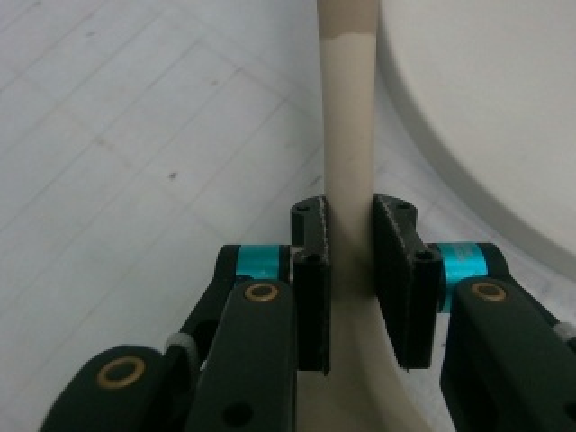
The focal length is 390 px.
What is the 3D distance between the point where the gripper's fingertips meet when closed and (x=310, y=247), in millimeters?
38

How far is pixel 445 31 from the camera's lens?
115 mm

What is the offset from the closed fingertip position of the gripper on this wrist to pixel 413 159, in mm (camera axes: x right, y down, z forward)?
(23, -26, 4)

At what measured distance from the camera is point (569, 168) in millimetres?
100

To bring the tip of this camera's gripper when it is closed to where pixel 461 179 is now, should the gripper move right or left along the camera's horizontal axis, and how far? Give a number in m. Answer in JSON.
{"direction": "right", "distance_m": 0.034}

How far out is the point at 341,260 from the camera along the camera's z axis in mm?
93

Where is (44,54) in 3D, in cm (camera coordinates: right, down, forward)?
(-8.2, -5.5, 13.6)

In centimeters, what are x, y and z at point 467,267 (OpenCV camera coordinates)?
(3.6, 1.0, 7.6)

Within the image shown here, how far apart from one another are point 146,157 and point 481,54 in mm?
105

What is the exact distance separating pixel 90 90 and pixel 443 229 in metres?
0.119

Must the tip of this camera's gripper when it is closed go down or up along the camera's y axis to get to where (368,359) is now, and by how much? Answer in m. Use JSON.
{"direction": "down", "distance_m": 0.024}

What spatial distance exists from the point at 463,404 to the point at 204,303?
5.0 centimetres

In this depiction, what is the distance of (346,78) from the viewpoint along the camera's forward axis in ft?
0.302

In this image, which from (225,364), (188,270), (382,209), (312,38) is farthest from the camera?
(312,38)

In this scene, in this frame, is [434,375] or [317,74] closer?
[434,375]

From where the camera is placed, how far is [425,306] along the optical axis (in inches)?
2.79

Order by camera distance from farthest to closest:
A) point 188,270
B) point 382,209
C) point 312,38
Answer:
point 312,38
point 188,270
point 382,209

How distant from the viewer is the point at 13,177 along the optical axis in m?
0.123

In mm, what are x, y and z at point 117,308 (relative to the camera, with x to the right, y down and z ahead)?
(-47, 25, 109)

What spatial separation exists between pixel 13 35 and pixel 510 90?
163mm

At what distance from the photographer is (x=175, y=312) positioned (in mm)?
108

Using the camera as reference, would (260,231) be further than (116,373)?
Yes

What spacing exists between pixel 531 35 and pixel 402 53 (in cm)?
4.0

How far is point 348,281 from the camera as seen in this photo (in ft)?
0.302

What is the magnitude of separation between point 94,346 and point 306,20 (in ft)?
0.395

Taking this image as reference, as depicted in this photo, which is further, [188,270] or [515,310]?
[188,270]

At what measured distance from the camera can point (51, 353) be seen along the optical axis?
0.351 ft
